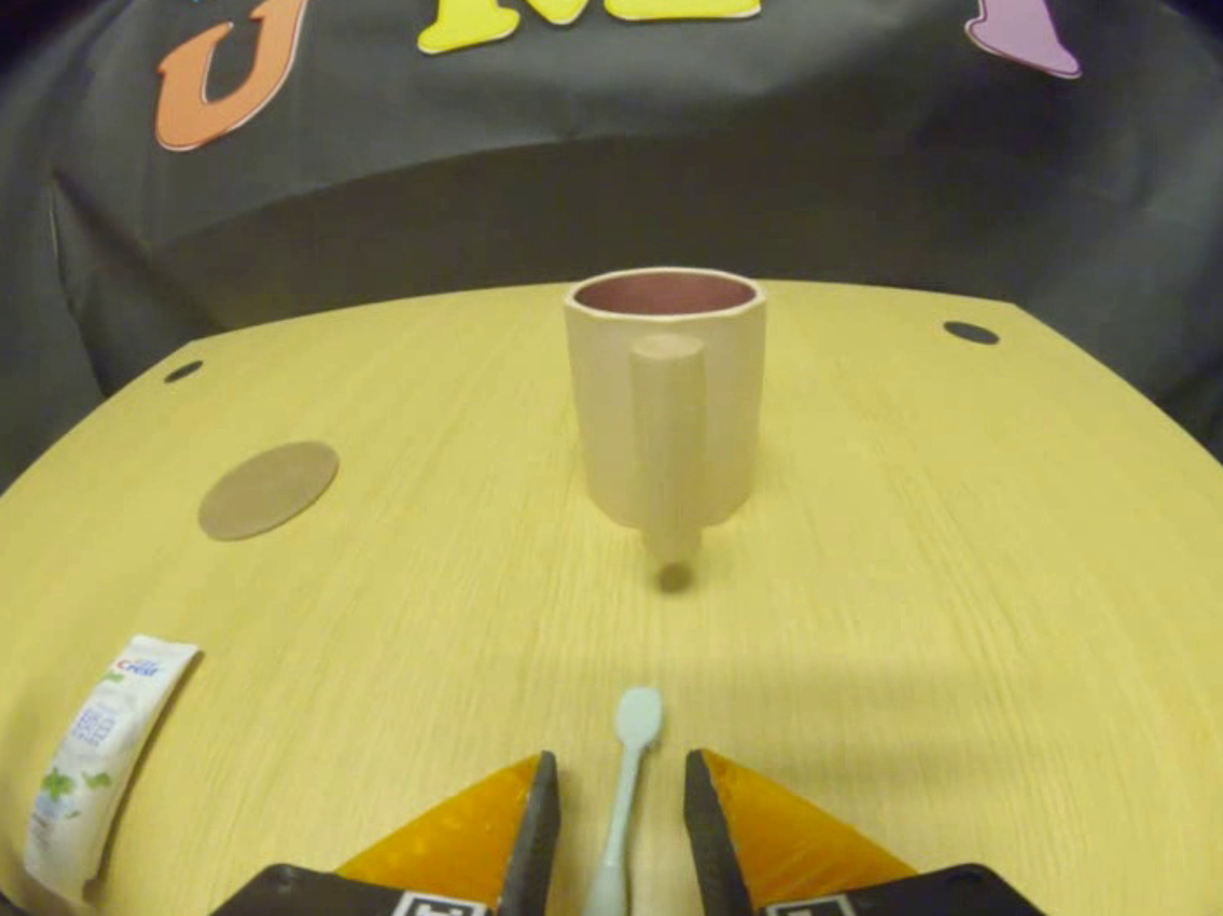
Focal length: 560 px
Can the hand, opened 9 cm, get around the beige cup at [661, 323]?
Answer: Yep.
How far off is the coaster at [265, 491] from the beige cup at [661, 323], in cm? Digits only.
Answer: 25.1
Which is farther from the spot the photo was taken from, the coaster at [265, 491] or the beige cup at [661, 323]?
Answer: coaster
